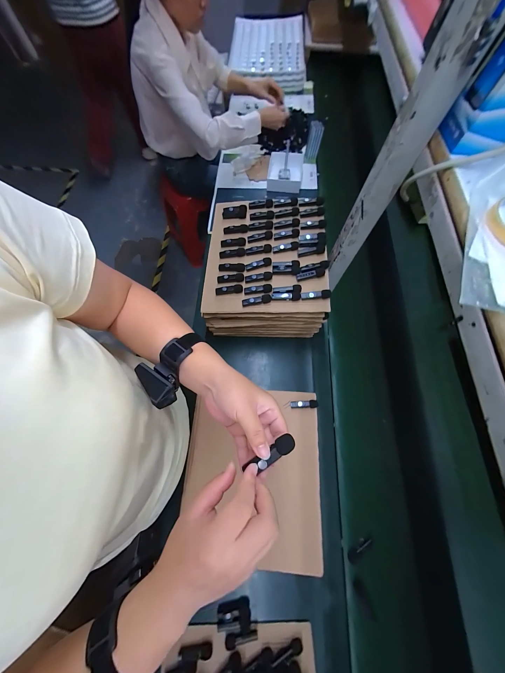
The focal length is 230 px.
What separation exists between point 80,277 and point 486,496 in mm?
910

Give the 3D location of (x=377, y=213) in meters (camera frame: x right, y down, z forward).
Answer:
(0.218, -0.215, 0.397)

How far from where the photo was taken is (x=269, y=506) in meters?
0.212

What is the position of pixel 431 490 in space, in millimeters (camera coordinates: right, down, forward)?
(479, 412, 609)

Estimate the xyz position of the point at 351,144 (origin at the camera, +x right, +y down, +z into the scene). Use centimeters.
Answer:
(50.9, -99.4, 117.8)

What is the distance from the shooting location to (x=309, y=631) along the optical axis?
45.4 cm

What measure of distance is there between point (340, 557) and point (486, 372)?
53.6 cm

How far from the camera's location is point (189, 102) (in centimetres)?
74.2

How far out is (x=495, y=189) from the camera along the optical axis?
254mm

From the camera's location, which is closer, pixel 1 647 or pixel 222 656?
pixel 1 647

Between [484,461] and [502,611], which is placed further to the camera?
[484,461]

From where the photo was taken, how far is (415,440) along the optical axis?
26.96 inches

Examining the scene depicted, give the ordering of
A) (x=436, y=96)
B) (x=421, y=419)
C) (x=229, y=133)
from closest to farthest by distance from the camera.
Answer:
(x=436, y=96) < (x=421, y=419) < (x=229, y=133)

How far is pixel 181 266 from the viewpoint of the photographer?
1606 millimetres

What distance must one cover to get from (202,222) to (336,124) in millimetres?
818

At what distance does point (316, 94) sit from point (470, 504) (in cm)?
164.2

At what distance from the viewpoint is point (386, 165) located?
33.4 cm

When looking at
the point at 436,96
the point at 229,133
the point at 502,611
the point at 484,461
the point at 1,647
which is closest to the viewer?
the point at 1,647

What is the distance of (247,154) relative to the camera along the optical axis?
3.078 feet

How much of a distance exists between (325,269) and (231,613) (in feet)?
2.452

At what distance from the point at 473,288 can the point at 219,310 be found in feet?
1.419

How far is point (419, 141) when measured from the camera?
11.85 inches

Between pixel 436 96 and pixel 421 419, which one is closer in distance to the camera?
pixel 436 96
